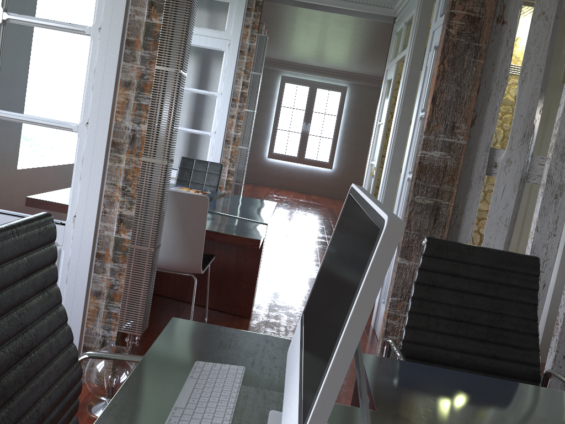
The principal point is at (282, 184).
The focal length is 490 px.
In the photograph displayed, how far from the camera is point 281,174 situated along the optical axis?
1187cm

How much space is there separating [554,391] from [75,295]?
193 centimetres

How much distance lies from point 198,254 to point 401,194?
1.60 m

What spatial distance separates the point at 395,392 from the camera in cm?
118

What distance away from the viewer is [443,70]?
1.98 metres

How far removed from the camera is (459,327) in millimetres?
1717

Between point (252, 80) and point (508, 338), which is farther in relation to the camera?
point (252, 80)

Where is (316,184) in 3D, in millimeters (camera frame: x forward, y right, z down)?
(11854, 837, 0)

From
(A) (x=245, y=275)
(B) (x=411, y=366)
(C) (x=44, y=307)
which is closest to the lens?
(C) (x=44, y=307)

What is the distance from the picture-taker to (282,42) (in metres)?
9.24

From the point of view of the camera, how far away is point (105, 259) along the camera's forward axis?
2.21m

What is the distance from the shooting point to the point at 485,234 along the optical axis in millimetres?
2076

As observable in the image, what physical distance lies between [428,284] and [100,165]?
1475 mm

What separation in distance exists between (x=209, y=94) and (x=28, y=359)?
4.45m

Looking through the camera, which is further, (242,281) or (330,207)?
(330,207)

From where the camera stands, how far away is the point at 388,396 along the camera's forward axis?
1.15 meters

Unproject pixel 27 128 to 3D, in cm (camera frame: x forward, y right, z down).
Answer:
(221, -115, -25)

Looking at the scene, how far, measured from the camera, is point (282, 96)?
38.0 feet

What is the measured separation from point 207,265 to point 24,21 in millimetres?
1563

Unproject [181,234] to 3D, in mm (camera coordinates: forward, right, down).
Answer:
(2594, -535, 267)

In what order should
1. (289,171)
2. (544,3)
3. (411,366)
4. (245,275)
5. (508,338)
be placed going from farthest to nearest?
(289,171) > (245,275) > (544,3) > (508,338) > (411,366)

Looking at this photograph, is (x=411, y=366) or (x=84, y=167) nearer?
(x=411, y=366)

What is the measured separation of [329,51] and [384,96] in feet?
14.0
